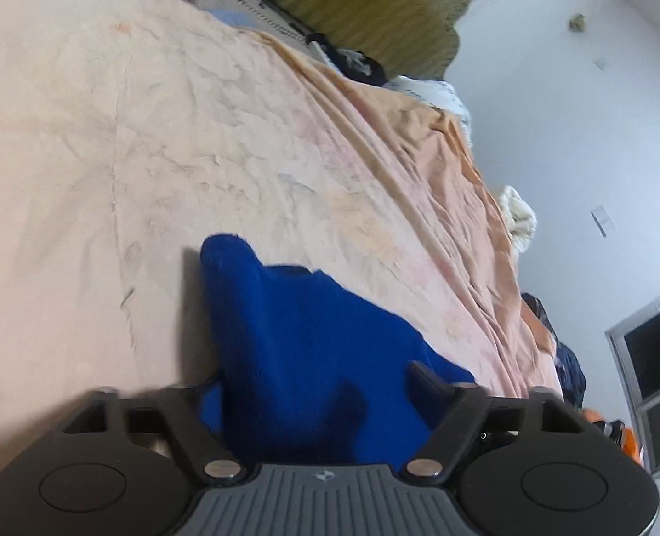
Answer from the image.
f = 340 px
Query: Estimate the camera's range to the pale peach bedsheet at <145, 163>. Answer in inches. Answer in a sentence.
Result: The image puts the pale peach bedsheet at <145, 163> at a depth of 6.4 inches.
Query: The surface at <173, 364> — depth? Answer in inches. Answer in a sentence.
Result: The distance from the camera to the surface at <173, 364> is 4.9 inches.
Query: How far does the camera sit from the surface at <227, 346>? Answer in inches. Answer in a sentence.
Result: The surface at <227, 346> has a depth from the camera of 4.9 inches.
Query: The surface at <305, 236> vs the surface at <426, 401>: is the first one farther from the camera?
Result: Yes.
Query: For this image, determine the depth of the surface at <526, 357>. Answer in inches. Answer in a sentence.
Result: As far as I can tell, the surface at <526, 357> is 20.7 inches from the camera.
Query: How far from the camera would you say the surface at <61, 363> is? Answer in inches. Answer in a sentence.
Result: Measured from the camera, the surface at <61, 363> is 3.4 inches away.
